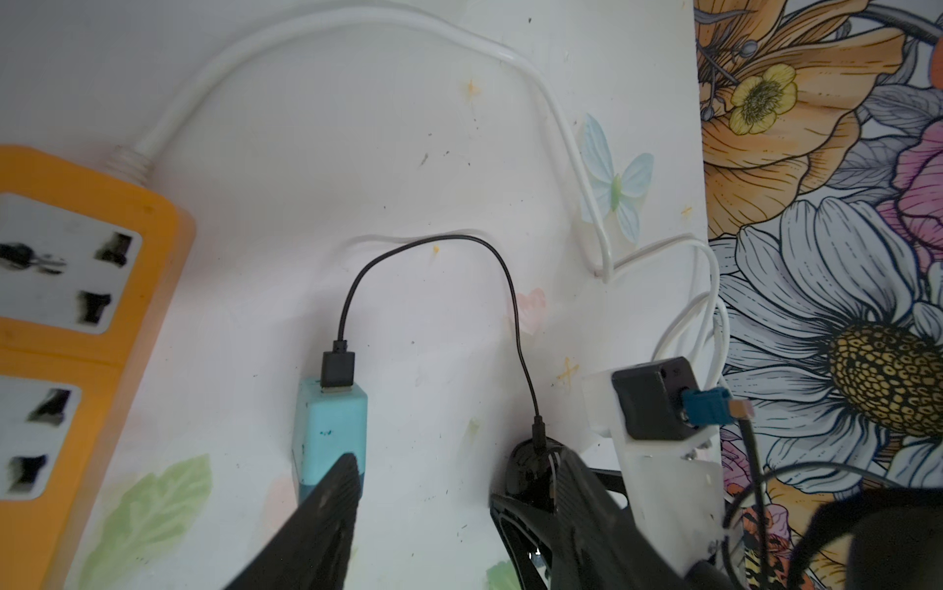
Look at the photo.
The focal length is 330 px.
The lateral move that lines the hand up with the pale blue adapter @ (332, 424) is 0.06 meters to the left.
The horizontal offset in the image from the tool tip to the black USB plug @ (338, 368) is 0.06 meters to the left.
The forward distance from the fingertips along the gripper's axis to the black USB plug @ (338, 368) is 0.06 meters.
